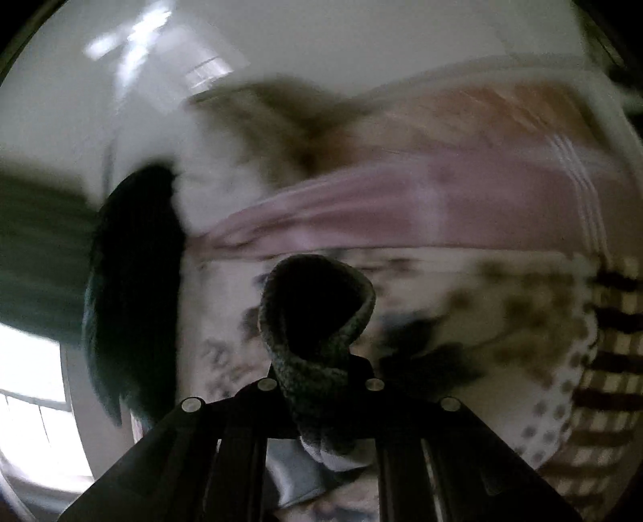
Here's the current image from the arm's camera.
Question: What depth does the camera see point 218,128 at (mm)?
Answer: 278 mm.

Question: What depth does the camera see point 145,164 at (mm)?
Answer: 443 mm.

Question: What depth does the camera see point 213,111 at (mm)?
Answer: 274 mm.

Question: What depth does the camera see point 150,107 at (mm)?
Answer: 296 mm.

